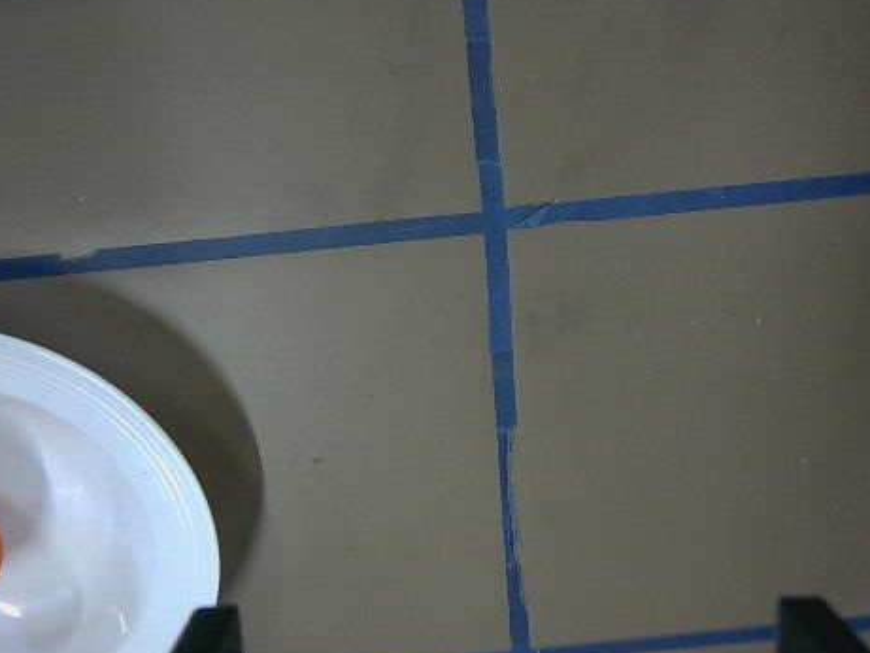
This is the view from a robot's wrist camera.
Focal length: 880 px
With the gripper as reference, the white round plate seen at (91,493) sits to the left.
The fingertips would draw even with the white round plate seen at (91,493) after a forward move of 25.3 centimeters.
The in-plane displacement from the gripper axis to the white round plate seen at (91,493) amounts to 17.8 centimeters to the left and 6.1 centimeters down.
